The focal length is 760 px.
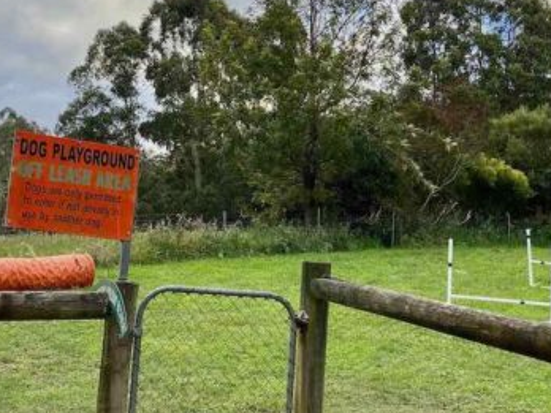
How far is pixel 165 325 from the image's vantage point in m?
7.82

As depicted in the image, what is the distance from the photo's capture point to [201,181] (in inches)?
1406

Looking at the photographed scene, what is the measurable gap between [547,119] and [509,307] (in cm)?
1820

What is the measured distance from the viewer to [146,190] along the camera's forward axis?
34.2m

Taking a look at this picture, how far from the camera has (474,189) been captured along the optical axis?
80.1ft

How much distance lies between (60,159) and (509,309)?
8037 mm

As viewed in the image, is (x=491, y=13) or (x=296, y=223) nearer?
(x=296, y=223)

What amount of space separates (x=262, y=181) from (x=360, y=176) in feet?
9.13

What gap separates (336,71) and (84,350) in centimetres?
1520

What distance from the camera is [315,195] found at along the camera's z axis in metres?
21.6

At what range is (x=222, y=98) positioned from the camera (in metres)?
22.2

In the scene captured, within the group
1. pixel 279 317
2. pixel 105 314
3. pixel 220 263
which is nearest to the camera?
pixel 105 314

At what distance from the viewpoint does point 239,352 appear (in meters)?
6.72

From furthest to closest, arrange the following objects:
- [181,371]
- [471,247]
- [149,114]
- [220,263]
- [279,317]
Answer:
1. [149,114]
2. [471,247]
3. [220,263]
4. [279,317]
5. [181,371]

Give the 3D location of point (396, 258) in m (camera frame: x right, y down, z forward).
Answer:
(2.57, 1.13, 16.70)

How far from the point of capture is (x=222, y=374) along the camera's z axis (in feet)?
19.7

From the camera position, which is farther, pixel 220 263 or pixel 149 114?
pixel 149 114

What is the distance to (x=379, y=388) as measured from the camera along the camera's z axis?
5807 mm

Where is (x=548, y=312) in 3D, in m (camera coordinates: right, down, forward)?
(3.26, 1.29, 9.57)

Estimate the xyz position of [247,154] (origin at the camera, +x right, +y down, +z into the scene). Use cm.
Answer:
(-81, -150, 2196)

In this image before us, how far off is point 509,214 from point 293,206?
286 inches

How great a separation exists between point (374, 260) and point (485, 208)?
31.7ft

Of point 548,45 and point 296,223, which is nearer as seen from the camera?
point 296,223
